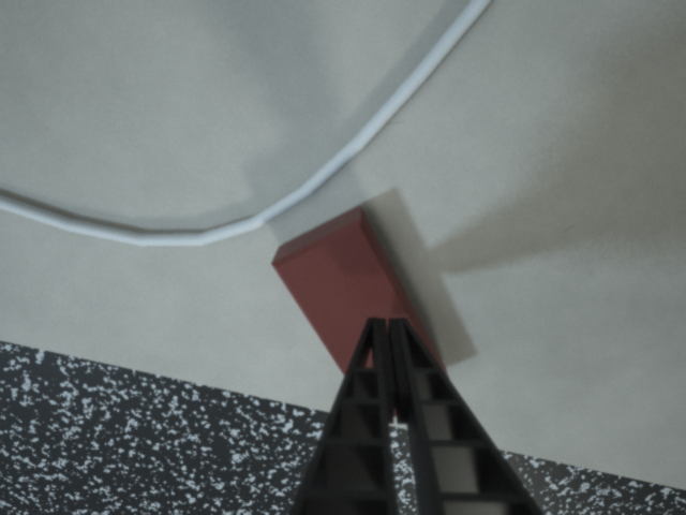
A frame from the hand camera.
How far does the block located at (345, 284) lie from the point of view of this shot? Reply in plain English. It's about 0.123 metres away.
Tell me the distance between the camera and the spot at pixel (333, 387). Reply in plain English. Close to 0.160 metres.
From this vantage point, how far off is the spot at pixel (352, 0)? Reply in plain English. 0.109 metres.
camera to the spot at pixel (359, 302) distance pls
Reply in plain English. The depth is 0.125 metres.
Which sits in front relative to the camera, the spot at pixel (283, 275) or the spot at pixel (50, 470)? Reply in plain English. Should be the spot at pixel (283, 275).
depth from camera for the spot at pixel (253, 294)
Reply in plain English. It's 0.144 metres away.
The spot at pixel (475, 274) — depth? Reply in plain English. Its depth is about 0.140 metres.
